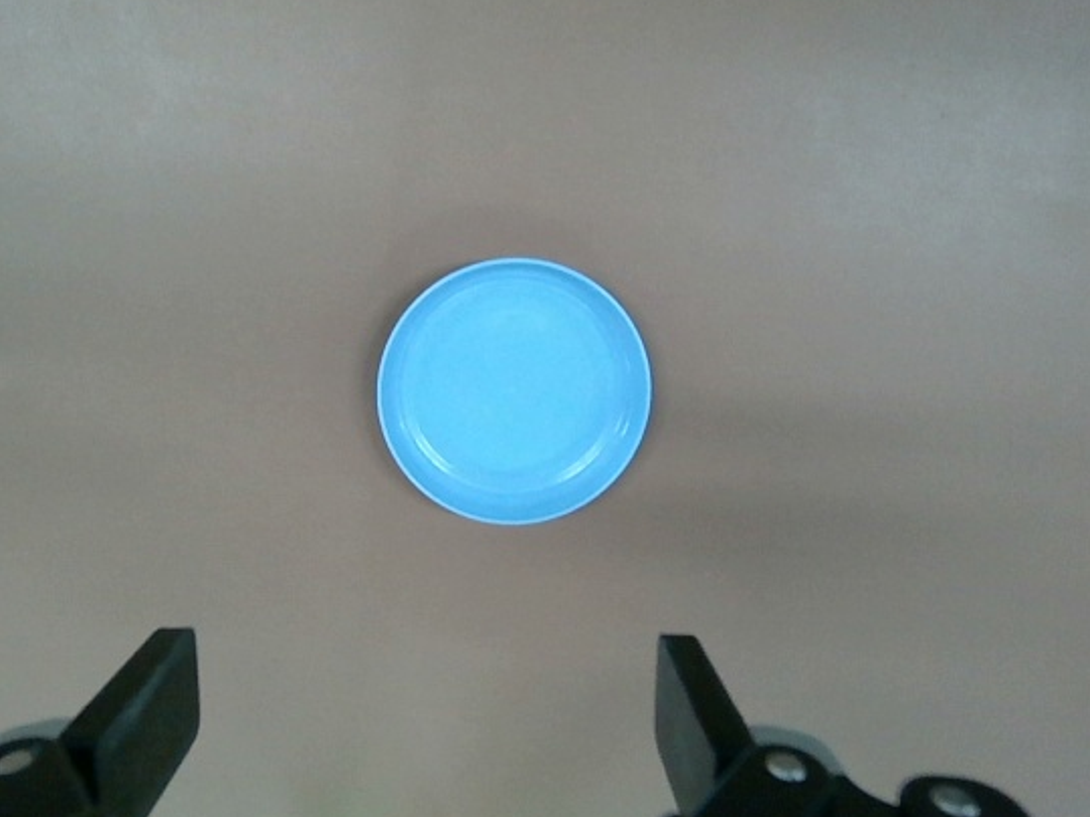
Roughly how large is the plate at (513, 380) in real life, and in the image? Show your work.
Physical size ≈ 19.8 cm
Edges: (378, 391), (650, 391)
Size in the image = 650 - 378 = 272 px
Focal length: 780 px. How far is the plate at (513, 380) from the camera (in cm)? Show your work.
Depth = focal length · physical size / size in the image = 780 · 19.8 / 272 = 56.8 cm
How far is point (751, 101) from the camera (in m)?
0.548
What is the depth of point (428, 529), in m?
0.607
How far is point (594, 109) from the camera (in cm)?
54.7
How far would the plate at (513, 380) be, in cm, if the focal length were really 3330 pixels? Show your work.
Depth = focal length · physical size / size in the image = 3330 · 19.8 / 272 = 242.4 cm
